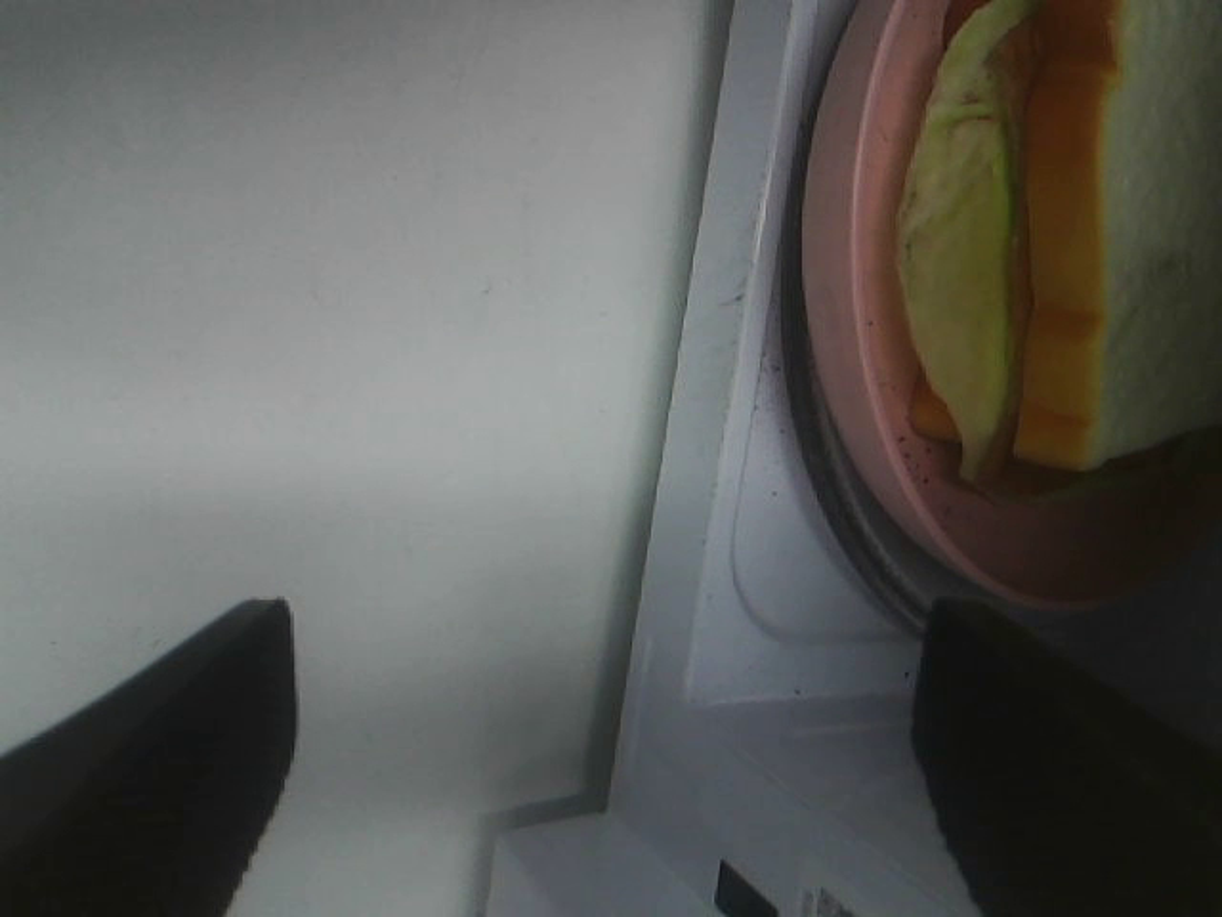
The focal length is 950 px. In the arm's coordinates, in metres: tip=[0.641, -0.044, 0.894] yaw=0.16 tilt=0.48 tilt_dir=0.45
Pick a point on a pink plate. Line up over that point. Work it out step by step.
Pink plate: at (1072, 553)
Spot straight below the gripper: (344, 420)
Error right in the picture ~ 0.190 m
Error up in the picture ~ -0.043 m
Picture right, in the arm's axes = (cos(yaw), sin(yaw)) = (cos(0.16), sin(0.16)) = (0.987, 0.159)
Picture up, in the arm's axes = (-sin(yaw), cos(yaw)) = (-0.159, 0.987)
Move = error right * picture right + error up * picture up = 0.190 * (0.987, 0.159) + (-0.043) * (-0.159, 0.987) = (0.194, -0.012) m
New position = tip + move = (0.641, -0.044) + (0.194, -0.012) = (0.835, -0.056) m
Distance to move = sqrt(0.194**2 + (-0.012)**2) = 0.194 m
Lined up before moving (within 0.02 m)? 0.194 >= 0.02, so no
